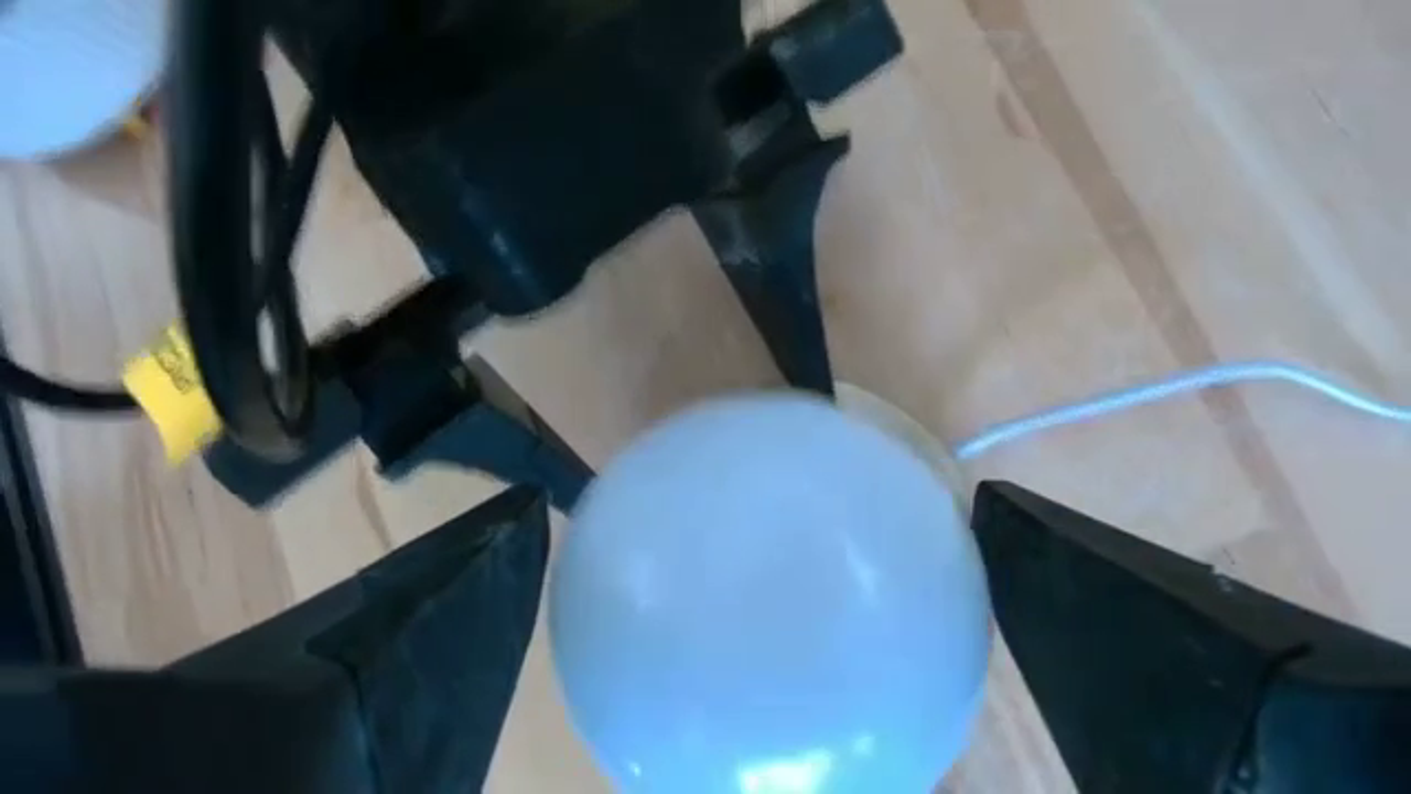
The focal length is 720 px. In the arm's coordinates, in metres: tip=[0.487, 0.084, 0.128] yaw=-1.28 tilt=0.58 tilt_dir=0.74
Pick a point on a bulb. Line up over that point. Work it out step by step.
Bulb: pixel (772, 603)
Where the gripper would land: (778, 522)
Offset right in the picture ≈ 0.000 m
Offset up in the picture ≈ -0.010 m
Picture right, in the arm's axes = (cos(yaw), sin(yaw)) = (cos(-1.28), sin(-1.28)) = (0.287, -0.958)
Picture up, in the arm's axes = (-sin(yaw), cos(yaw)) = (0.958, 0.287)
Move = offset right × picture right + offset up × picture up = 0.000 × (0.287, -0.958) + (-0.010) × (0.958, 0.287) = (-0.010, -0.003) m
Goal = tip + move = (0.487, 0.084) + (-0.010, -0.003) = (0.477, 0.081) m
Distance to move = √((-0.010)² + (-0.003)²) = 0.010 m
Already lined up (within 0.02 m)? 0.010 < 0.02, so yes
